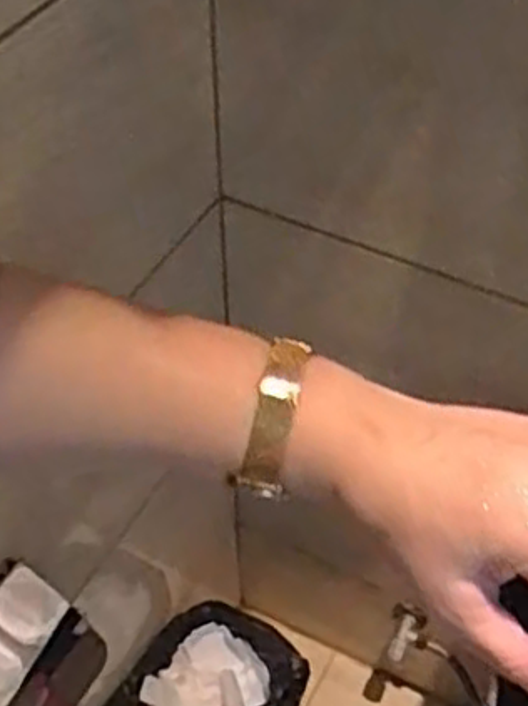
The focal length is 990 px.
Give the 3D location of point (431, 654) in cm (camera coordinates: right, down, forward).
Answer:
(23.4, 42.0, 137.8)

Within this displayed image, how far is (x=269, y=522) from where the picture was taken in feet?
4.820

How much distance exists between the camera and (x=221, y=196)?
0.937 meters

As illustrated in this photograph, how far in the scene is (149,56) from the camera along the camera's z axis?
754mm

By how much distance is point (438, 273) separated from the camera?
35.17 inches

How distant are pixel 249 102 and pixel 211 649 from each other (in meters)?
0.727

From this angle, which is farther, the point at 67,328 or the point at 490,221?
the point at 490,221

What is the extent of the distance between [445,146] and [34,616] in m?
0.520

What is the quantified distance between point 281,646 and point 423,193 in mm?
678

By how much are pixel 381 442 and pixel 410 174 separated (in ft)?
1.753

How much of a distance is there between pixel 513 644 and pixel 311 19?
57.7cm

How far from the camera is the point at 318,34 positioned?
814 mm

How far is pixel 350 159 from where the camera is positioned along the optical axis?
0.887m

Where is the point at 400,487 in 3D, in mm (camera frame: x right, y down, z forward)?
(50, 49, 364)

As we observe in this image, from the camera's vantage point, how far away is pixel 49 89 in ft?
2.191

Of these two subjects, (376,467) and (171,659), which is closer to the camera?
(376,467)

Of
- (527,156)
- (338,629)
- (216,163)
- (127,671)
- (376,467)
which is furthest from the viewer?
(338,629)

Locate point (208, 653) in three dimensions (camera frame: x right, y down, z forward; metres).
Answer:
(-0.072, 0.386, 1.281)

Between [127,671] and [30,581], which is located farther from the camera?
[127,671]

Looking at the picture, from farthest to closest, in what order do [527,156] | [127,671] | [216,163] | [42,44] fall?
1. [127,671]
2. [216,163]
3. [527,156]
4. [42,44]

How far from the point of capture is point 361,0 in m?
0.780

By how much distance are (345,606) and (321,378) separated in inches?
46.48

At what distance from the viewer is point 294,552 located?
4.864ft
